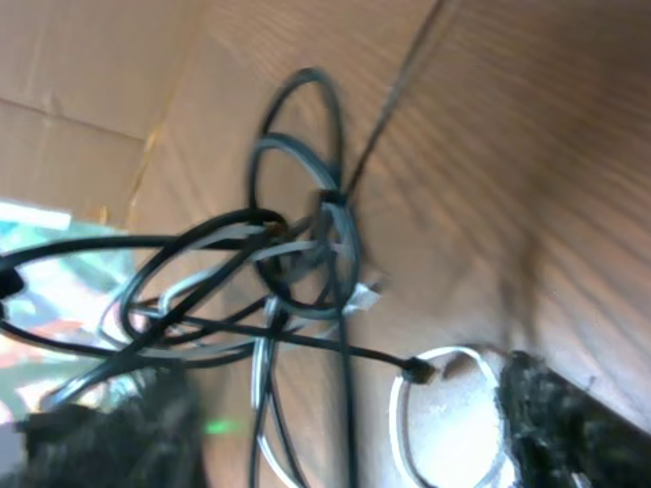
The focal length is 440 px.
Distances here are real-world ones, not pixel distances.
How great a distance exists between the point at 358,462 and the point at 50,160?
797 millimetres

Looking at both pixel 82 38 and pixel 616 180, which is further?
pixel 82 38

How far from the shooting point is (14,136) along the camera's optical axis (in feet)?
2.530

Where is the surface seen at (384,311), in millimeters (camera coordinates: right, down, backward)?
(42, 48, -315)

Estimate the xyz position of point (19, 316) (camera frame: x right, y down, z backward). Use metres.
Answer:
(-0.688, 0.163, -0.998)

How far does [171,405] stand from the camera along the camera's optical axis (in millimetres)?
85

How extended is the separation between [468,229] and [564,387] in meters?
0.203

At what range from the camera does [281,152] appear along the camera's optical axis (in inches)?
18.46

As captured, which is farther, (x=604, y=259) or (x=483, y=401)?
(x=483, y=401)

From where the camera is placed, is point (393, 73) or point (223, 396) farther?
point (223, 396)

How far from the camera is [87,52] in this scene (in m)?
0.747

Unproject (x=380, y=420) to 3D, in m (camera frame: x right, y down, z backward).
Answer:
(0.038, 0.122, -0.301)

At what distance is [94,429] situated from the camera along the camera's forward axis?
0.067 m

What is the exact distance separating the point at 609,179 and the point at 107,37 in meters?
0.804

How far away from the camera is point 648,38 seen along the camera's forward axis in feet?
0.680

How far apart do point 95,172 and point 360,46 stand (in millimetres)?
675

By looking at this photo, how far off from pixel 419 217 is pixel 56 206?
32.47 inches

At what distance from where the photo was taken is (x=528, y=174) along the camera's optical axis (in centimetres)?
24.5

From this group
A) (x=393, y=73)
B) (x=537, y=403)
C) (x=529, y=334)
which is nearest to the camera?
(x=537, y=403)

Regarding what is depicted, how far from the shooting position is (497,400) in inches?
9.27

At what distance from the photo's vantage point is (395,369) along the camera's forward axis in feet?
0.978

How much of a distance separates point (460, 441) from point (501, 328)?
7.0 cm

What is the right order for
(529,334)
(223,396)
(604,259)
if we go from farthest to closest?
1. (223,396)
2. (529,334)
3. (604,259)
